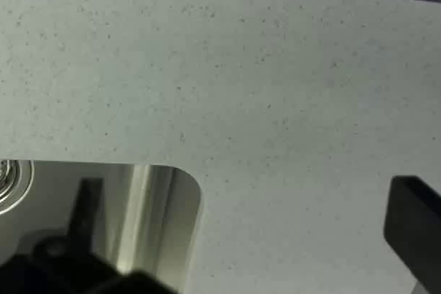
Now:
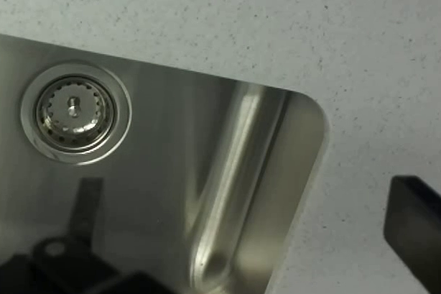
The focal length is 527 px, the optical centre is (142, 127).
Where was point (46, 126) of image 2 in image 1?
out of view
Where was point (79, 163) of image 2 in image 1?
out of view
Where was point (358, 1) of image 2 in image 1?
[211, 78]
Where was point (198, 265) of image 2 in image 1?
out of view
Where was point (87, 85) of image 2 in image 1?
out of view
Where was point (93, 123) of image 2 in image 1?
out of view
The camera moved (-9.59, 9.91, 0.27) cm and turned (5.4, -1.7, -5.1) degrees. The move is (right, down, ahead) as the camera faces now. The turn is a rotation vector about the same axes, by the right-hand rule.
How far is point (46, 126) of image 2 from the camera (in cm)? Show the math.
In image 1: out of view, so can't triangulate
Estimated depth ≈ 56.9 cm
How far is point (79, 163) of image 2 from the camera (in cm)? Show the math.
In image 1: out of view, so can't triangulate
Estimated depth ≈ 58.2 cm
